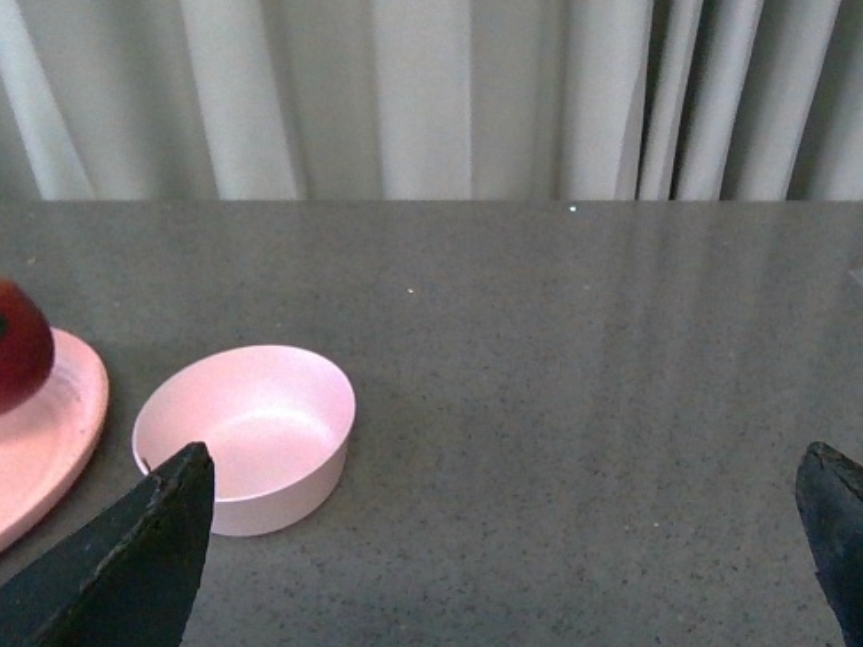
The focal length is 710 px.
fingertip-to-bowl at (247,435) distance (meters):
0.358
